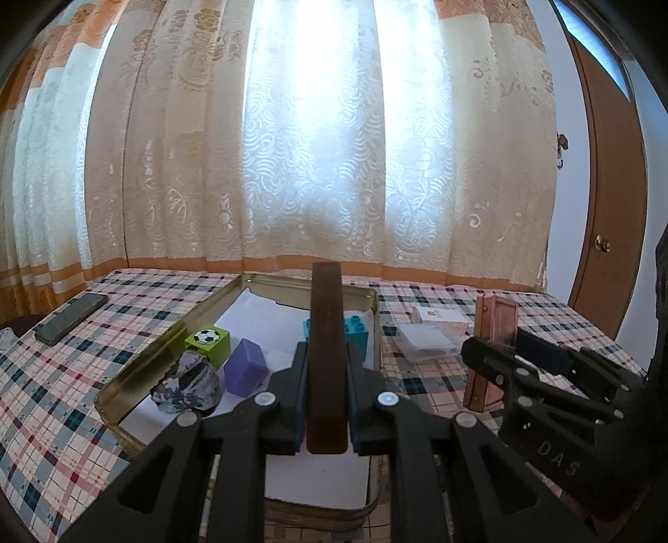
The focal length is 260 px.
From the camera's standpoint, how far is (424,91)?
35.1 centimetres

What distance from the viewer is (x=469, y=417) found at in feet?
0.202

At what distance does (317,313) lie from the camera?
0.390 feet

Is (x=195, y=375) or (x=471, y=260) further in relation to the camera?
(x=471, y=260)

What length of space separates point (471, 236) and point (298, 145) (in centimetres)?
40.6

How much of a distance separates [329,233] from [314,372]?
1.365 ft

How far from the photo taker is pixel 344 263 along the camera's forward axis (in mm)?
510

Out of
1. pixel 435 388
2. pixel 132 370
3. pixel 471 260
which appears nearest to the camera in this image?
pixel 132 370

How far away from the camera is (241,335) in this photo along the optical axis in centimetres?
29.0

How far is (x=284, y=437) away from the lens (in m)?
0.062

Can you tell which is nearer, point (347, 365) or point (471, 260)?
point (347, 365)

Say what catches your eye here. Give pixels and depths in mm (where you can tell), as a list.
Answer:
- gold metal tray [138, 371]: 164 mm
- teal brick [357, 334]: 250 mm
- clear plastic box [425, 342]
- dark phone [70, 317]
- white card box [439, 315]: 341 mm
- purple cube [245, 371]: 192 mm

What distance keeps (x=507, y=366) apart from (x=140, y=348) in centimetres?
35.4

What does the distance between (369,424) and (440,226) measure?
0.482 m

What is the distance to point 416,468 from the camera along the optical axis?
0.046 metres

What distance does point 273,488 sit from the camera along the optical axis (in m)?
0.125

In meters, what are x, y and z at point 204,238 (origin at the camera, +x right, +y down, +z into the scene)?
(-0.253, -0.098, 0.479)

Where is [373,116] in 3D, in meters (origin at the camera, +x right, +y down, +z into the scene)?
(0.082, -0.297, 0.370)
